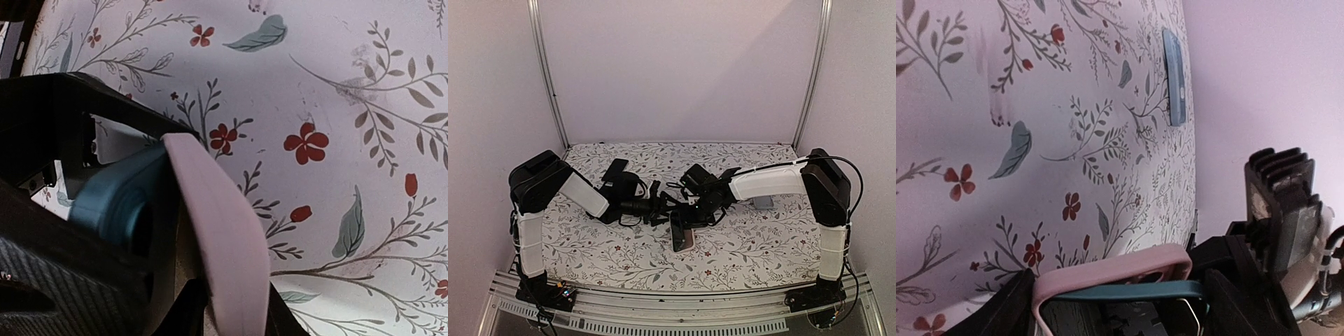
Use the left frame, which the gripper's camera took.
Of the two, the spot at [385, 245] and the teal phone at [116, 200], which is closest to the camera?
The teal phone at [116, 200].
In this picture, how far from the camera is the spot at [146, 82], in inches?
4.5 inches.
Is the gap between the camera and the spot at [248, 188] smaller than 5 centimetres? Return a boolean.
False
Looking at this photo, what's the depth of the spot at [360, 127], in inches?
3.2 inches.
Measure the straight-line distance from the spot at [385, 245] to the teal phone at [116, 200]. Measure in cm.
10.3 centimetres.
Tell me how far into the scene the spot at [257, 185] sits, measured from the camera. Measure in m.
0.101 metres.
